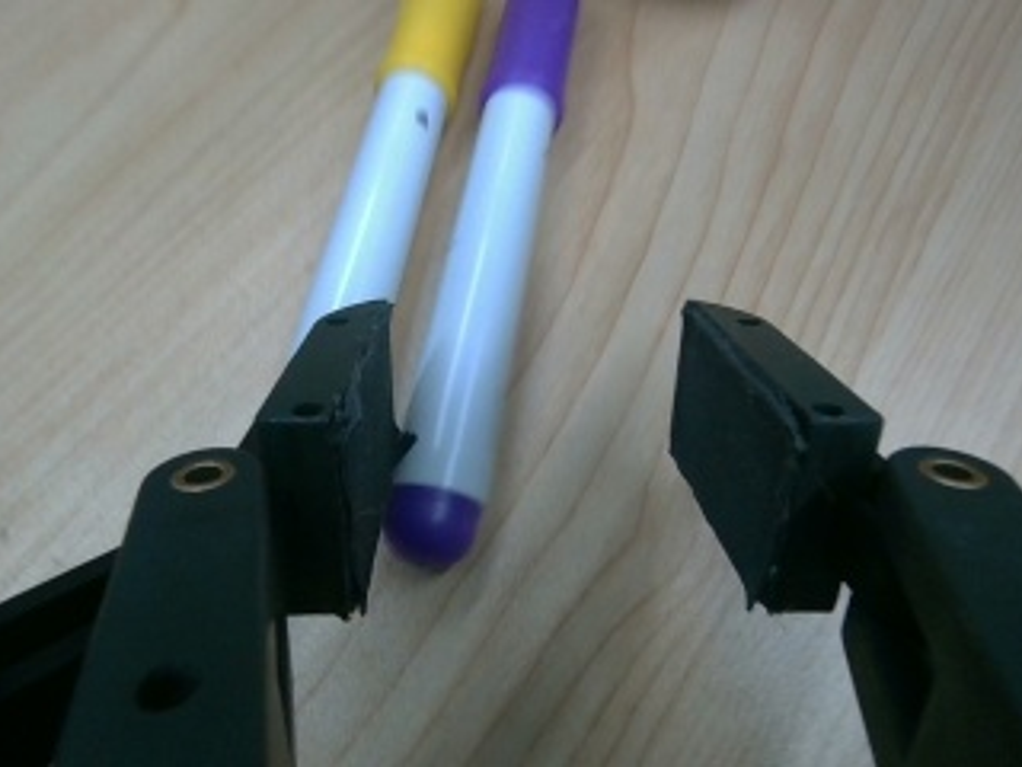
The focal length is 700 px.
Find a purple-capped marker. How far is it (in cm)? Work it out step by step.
Pixel: (480, 321)
Opposite edges: (443, 273), (525, 290)
Apparent size = √((525 − 443)² + (290 − 273)²) = 84 px
True size ≈ 1.4 cm
Distance from the camera = focal length × true size ÷ apparent size = 700 × 1.4 ÷ 84 = 11.7 cm
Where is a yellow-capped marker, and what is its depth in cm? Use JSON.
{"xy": [384, 193], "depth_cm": 12.7}
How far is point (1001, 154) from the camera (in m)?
0.14
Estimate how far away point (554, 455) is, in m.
0.12
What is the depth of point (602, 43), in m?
0.16
